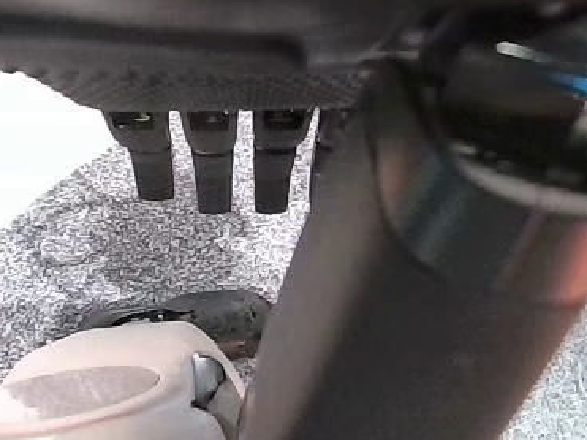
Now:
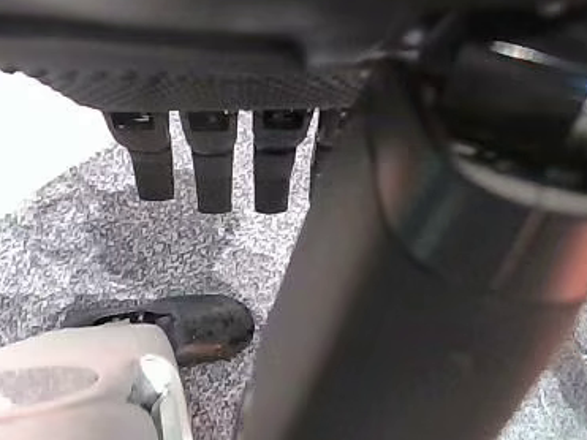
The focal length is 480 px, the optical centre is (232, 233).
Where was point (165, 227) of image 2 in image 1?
[181, 222]
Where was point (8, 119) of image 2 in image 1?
[17, 119]
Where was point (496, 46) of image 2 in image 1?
on the gripper
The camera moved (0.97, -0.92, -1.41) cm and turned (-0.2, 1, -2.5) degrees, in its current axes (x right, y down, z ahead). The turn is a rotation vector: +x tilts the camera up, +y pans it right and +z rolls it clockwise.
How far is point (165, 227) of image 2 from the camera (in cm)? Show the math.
Same point in image 1: (181, 222)
Lens distortion: small
Corrected for the turn = (181, 222) rotated by (0.2, -1, 2.5) degrees = (173, 218)
Disparity in y = 218 - 227 = -9 px, too small to triangulate
Estimated depth ≈ 48.2 cm
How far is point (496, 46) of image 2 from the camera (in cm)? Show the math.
Same point in image 1: it moves with the camera, so can't triangulate
Estimated depth ≈ 4.8 cm
